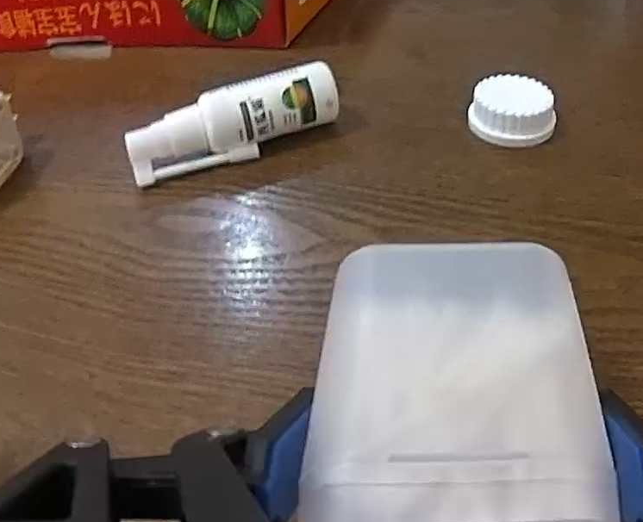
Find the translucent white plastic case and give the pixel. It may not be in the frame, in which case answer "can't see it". (458,379)
